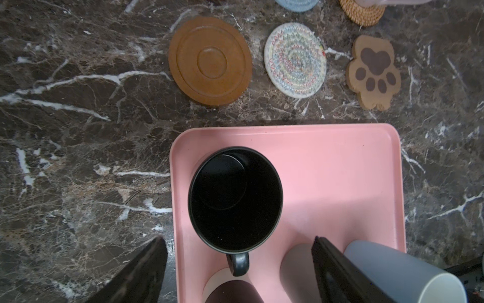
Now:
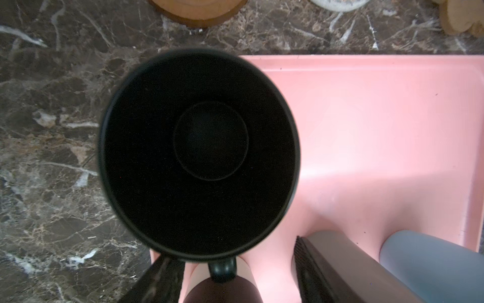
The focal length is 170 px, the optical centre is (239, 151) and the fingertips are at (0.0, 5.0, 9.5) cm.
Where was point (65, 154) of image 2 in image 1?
[113, 195]
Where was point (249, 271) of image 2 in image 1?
[249, 279]
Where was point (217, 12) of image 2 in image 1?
[226, 100]
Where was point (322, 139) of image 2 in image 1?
[295, 177]
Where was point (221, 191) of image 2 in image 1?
[229, 216]
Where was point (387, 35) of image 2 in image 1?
[329, 110]
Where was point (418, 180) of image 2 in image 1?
[361, 202]
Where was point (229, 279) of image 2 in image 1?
[244, 272]
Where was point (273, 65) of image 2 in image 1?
[261, 130]
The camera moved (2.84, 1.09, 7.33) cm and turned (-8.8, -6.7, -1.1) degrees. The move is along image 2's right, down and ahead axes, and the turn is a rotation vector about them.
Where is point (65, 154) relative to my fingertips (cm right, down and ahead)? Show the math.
Same point in image 1: (113, 195)
Lens distortion: small
Without the rotation = (113, 195) rotated by (8.8, 6.7, 1.1) degrees = (144, 164)
Parallax in x = 144 - 65 = 79 px
Pixels from centre = 144 - 239 = -95 px
Depth = (focal length × move right - pixels from centre × move ahead) / parallax = (170 × 2.84 - (-95) × 7.33) / 79 = (482.8 - (-696.35)) / 79 = 1179.15 / 79 = 14.9 cm
Right of the camera ≈ -15.4 cm
Down from the camera ≈ 0.2 cm
Offset = (right, down, depth) - fingertips = (-15.4, 0.2, 14.9) - (0.0, 5.0, 9.5) = (-15.4, -4.8, 5.4) cm
Between the fingers? no
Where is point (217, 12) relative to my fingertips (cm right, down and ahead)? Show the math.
Same point in image 1: (226, 100)
Lens distortion: small
Without the rotation = (226, 100) rotated by (8.8, 6.7, 1.1) degrees = (247, 70)
Parallax in y = 70 - 12 = 58 px
Pixels from centre = 70 - 151 = -81 px
Depth = (focal length × move down - pixels from centre × move ahead) / parallax = (170 × 1.09 - (-81) × 7.33) / 58 = (185.3 - (-593.73)) / 58 = 779.03 / 58 = 13.4 cm
Right of the camera ≈ -1.7 cm
Down from the camera ≈ -10.3 cm
Offset = (right, down, depth) - fingertips = (-1.7, -10.3, 13.4) - (0.0, 5.0, 9.5) = (-1.7, -15.3, 3.9) cm
Between the fingers? no
